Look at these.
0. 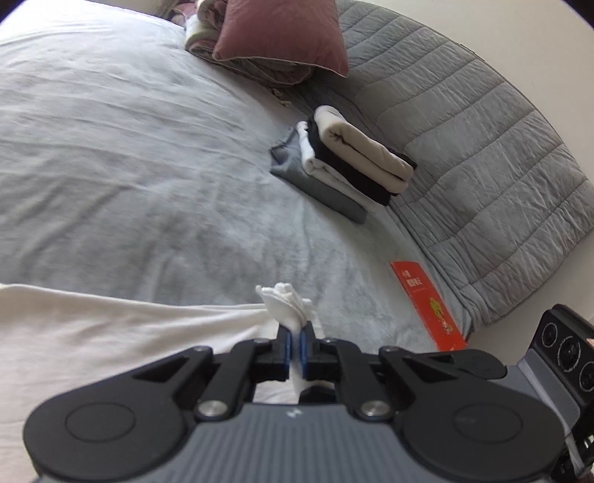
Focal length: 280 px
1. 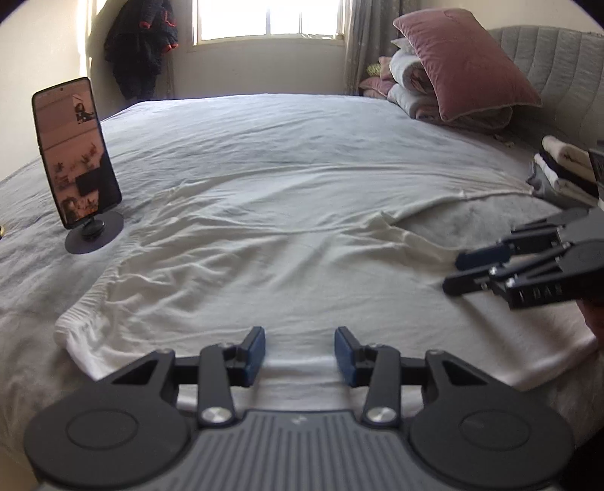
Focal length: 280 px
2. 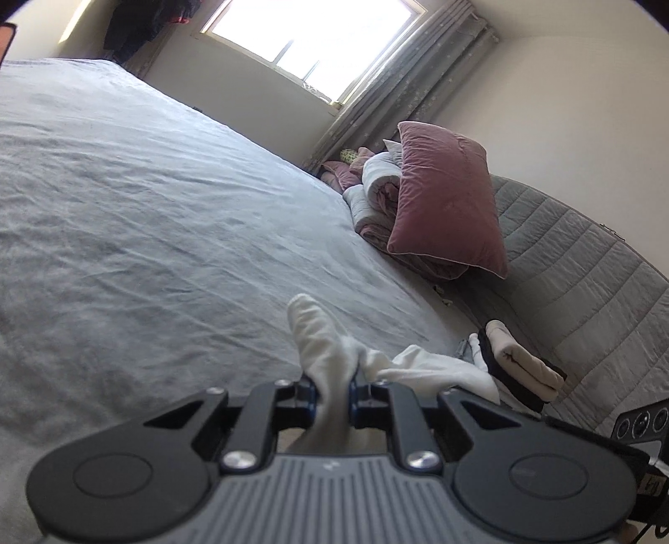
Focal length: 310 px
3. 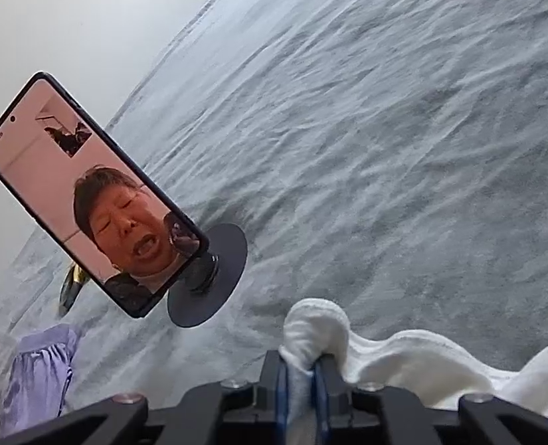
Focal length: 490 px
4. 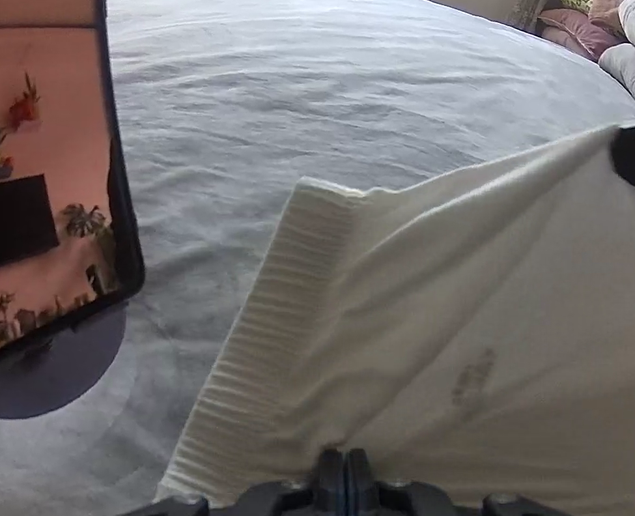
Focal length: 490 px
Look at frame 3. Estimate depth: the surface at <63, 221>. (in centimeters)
Around 30.9cm.
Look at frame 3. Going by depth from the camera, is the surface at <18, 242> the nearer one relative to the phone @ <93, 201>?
No.
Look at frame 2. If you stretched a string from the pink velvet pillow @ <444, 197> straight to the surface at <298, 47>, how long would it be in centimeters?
Around 215.2cm.
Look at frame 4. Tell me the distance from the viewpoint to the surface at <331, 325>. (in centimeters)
Around 14.7cm.
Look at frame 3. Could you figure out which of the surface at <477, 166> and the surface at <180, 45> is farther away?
The surface at <180, 45>.
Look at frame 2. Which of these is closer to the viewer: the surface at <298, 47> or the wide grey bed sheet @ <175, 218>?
The wide grey bed sheet @ <175, 218>.
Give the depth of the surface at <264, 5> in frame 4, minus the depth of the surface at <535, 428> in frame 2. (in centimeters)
66.6cm.
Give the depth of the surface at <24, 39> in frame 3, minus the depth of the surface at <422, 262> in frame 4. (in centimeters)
134.9cm.
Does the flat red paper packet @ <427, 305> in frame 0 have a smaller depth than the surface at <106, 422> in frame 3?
No.
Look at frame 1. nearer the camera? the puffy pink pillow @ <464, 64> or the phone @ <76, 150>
The phone.
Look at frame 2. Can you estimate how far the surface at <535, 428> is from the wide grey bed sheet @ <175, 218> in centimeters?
Around 45.1cm.
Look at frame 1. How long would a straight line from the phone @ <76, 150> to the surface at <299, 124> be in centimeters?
Around 59.0cm.
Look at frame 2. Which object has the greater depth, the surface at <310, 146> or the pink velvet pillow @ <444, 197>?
The surface at <310, 146>.
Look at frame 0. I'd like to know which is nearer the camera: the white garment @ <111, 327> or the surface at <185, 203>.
The white garment @ <111, 327>.
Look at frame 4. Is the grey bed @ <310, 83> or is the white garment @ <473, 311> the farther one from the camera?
The grey bed.
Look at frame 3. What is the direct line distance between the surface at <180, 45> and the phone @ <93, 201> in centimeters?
Around 88.6cm.
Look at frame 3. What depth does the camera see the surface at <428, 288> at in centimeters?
Around 20.6cm.
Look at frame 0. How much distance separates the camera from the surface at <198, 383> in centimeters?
Around 7.6cm.
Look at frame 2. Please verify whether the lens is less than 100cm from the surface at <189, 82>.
No.
